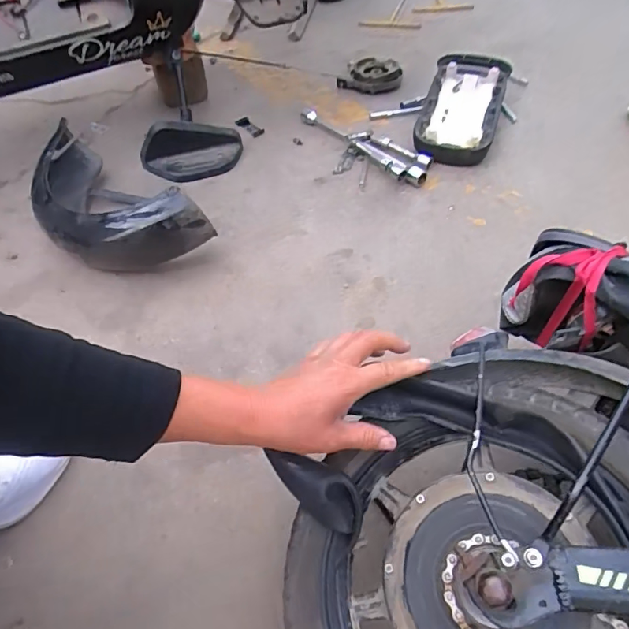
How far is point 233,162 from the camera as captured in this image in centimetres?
98.0

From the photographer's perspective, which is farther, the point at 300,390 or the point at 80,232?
the point at 80,232

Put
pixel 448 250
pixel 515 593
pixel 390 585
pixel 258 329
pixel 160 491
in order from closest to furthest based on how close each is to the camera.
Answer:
1. pixel 515 593
2. pixel 390 585
3. pixel 160 491
4. pixel 258 329
5. pixel 448 250

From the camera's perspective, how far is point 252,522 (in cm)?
54.1

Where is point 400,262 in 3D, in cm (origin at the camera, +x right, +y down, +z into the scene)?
(13.9, -8.4, 78.1)

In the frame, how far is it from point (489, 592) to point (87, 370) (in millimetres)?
309

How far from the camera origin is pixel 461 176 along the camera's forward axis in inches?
36.05

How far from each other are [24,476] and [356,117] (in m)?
0.916

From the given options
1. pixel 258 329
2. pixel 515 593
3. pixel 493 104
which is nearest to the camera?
pixel 515 593

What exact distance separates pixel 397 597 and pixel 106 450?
0.848ft

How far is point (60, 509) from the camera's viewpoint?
1.839 feet

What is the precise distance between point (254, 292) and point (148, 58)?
0.576m

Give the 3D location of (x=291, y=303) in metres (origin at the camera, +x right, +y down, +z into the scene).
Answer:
(-0.036, -0.016, 0.735)

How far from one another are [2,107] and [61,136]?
0.462m

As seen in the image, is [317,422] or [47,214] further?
[47,214]

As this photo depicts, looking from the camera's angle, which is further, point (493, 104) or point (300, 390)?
point (493, 104)

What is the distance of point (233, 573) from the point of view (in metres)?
0.510

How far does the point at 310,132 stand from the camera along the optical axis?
103.4 centimetres

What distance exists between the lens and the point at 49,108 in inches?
45.21

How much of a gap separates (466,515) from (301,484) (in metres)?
0.138

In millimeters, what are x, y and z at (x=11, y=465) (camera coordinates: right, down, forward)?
(-331, 165, 523)

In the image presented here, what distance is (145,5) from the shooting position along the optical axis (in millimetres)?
830

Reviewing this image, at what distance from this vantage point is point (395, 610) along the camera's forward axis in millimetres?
387
